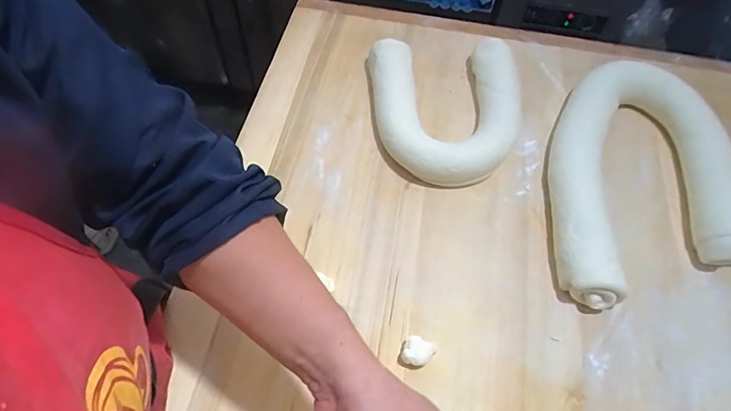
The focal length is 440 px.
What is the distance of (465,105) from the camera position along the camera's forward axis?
25.36 inches

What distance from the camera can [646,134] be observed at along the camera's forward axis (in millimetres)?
598

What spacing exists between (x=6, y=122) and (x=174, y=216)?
0.126 metres

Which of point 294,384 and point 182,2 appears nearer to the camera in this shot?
point 294,384

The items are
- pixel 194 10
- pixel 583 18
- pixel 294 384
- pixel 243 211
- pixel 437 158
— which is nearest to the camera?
pixel 243 211

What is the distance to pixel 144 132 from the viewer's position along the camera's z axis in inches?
10.63

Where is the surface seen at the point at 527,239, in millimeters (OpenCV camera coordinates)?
(197, 41, 536)

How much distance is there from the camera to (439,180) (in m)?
0.568

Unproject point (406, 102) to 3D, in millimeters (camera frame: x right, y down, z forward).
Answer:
(58, -145, 618)

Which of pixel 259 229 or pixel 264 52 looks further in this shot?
pixel 264 52

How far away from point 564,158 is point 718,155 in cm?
17.3

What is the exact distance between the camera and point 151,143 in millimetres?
276

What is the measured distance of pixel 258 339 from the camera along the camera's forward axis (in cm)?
31.7

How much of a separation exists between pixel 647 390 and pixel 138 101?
0.532 metres

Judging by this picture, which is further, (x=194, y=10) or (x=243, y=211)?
(x=194, y=10)

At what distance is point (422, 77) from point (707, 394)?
0.539 m

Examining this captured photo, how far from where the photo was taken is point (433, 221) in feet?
1.816

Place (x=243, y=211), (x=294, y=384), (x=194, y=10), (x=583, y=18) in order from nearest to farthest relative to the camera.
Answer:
(x=243, y=211) < (x=294, y=384) < (x=583, y=18) < (x=194, y=10)

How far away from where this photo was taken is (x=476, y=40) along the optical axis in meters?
0.734

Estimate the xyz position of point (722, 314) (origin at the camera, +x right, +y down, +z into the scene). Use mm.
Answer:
(402, 123, 494)

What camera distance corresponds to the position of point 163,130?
0.285 metres

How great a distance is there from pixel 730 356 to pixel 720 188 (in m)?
0.190

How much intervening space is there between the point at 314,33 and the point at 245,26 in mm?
727
